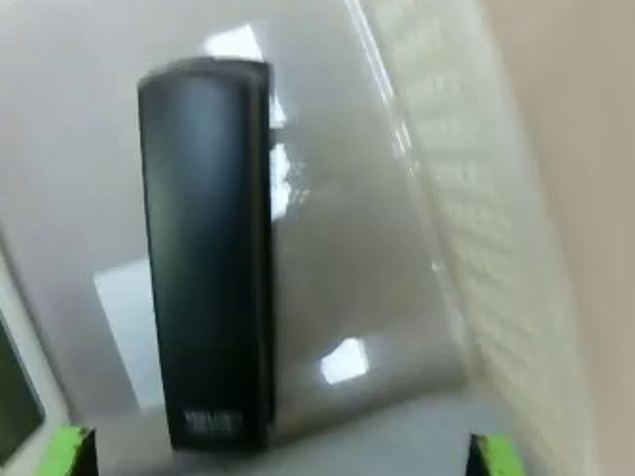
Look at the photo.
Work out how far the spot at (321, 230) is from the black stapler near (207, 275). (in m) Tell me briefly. roughly 0.059 metres
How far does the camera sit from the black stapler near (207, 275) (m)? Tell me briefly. 0.170 metres from the camera.
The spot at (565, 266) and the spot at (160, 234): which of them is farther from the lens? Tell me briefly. That's the spot at (565, 266).
